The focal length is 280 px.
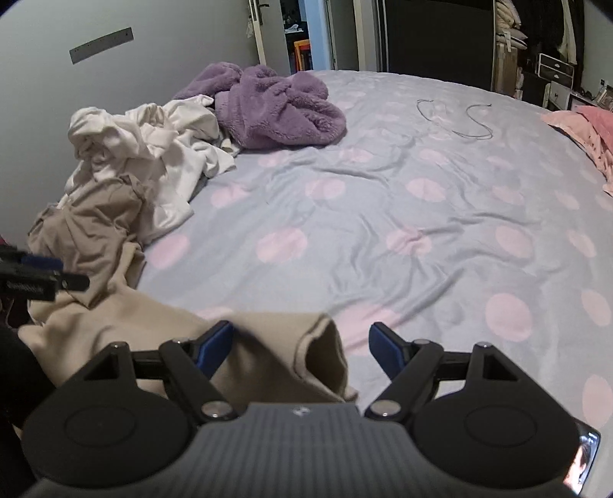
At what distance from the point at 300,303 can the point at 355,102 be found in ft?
2.675

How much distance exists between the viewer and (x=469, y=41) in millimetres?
1453

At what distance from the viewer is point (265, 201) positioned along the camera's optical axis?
47.5cm

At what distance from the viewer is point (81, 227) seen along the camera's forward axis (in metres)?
0.344

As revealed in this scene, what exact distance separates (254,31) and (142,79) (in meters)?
0.863

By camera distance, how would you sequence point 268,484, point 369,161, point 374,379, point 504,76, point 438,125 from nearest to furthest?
1. point 268,484
2. point 374,379
3. point 369,161
4. point 438,125
5. point 504,76

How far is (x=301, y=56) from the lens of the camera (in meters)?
3.309

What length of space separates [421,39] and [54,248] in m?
2.583

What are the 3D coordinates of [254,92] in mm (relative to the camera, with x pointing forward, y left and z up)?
(610, 115, 408)

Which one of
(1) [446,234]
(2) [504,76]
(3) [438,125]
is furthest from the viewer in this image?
(2) [504,76]

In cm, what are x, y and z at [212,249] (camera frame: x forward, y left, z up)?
(41.2, 13.1, 1.5)

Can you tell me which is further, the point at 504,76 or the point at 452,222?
the point at 504,76

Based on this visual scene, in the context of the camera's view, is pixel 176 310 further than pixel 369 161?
No

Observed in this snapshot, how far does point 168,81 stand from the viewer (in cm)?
143.9

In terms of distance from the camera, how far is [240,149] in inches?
24.95

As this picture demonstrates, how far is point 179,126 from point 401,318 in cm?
54.1

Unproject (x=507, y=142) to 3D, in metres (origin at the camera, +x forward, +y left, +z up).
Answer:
(0.606, -0.584, 0.329)

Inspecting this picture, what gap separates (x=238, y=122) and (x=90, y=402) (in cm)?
66.4

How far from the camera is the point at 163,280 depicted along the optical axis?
381 mm

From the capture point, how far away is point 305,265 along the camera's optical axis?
371mm

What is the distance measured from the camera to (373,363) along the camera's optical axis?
26.9 cm

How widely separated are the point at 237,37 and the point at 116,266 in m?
2.140

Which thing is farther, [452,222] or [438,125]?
[438,125]
